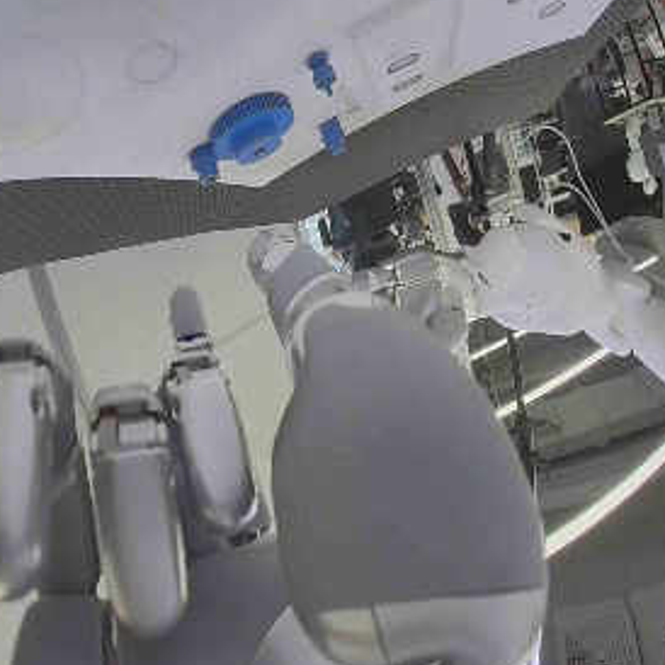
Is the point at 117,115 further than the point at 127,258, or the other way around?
the point at 127,258

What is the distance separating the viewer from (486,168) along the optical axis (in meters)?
0.726

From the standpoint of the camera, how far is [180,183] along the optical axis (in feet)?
0.858

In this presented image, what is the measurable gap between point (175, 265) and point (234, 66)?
988 mm

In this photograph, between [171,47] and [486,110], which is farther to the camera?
[486,110]

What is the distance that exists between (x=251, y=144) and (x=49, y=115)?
0.418 feet

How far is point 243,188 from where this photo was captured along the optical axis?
35.5 centimetres

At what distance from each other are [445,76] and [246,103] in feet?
0.600

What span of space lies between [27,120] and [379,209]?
176.3 centimetres

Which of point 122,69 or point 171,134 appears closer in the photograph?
point 122,69

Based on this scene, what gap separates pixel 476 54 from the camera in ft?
0.750

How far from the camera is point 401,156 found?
0.533m

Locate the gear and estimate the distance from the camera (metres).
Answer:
(253, 129), 0.198 metres

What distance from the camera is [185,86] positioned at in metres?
0.142

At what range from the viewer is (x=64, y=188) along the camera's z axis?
0.160 metres

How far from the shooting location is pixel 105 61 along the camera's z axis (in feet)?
0.313

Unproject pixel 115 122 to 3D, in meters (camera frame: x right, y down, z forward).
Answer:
(-0.110, -0.091, 0.133)

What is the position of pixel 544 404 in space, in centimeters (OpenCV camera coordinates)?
(243.9, 61.8, 331.7)
